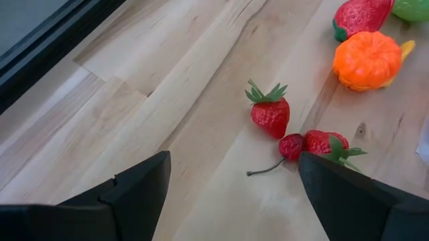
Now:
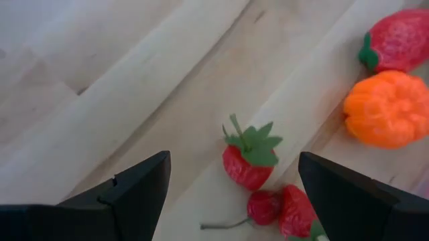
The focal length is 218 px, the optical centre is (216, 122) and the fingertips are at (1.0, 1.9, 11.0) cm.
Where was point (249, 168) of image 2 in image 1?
[270, 107]
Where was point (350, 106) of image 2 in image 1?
[337, 64]
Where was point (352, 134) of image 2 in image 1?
[347, 84]
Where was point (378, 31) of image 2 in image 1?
[338, 14]
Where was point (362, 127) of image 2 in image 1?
[349, 73]
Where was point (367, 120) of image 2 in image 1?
[350, 65]
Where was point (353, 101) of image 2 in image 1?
[337, 59]
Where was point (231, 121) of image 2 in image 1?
[249, 84]
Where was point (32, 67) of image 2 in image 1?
[119, 86]
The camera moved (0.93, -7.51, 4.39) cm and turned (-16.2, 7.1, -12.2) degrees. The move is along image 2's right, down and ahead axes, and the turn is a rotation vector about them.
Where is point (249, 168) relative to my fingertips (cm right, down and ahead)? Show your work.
Same point in image 1: (270, 107)
Lens distortion: small
With the camera's turn undone = (270, 107) rotated by (16.2, -7.1, 12.2) degrees = (253, 53)
Disparity in y = 53 - 168 = -115 px
Pixels from centre = 53 - 122 = -69 px
Depth = (focal length · move down - pixels from centre · move ahead) / disparity = (218 · (-7.51) - (-69) · 4.39) / (-115) = (-1637.18 - (-302.91)) / (-115) = -1334.27 / (-115) = 11.6 cm
Right of the camera = (x - centre x) · depth / focal length = (249 - 216) · 11.6 / 218 = 1.8 cm
Down from the camera = (y - centre y) · depth / focal length = (168 - 122) · 11.6 / 218 = 2.4 cm
From the fingertips = (right, down, depth) - fingertips = (1.8, 2.4, 11.6) - (1.0, 1.9, 11.0) = (0.8, 0.5, 0.6) cm
If I closed now, would that point be between the fingertips? maybe
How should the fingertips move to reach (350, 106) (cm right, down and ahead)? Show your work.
Same point in image 1: (337, 64)
Lens distortion: small
With the camera's turn undone = (337, 64) rotated by (16.2, -7.1, 12.2) degrees = (330, 24)
Disparity in y = 24 - 106 = -82 px
Pixels from centre = 24 - 122 = -98 px
Depth = (focal length · move down - pixels from centre · move ahead) / disparity = (218 · (-7.51) - (-98) · 4.39) / (-82) = (-1637.18 - (-430.22)) / (-82) = -1206.96 / (-82) = 14.7 cm
Right of the camera = (x - centre x) · depth / focal length = (350 - 216) · 14.7 / 218 = 9.0 cm
Down from the camera = (y - centre y) · depth / focal length = (106 - 122) · 14.7 / 218 = -1.1 cm
From the fingertips = (right, down, depth) - fingertips = (9.0, -1.1, 14.7) - (1.0, 1.9, 11.0) = (8.0, -3.0, 3.7) cm
If I closed now, would that point be between the fingertips? no
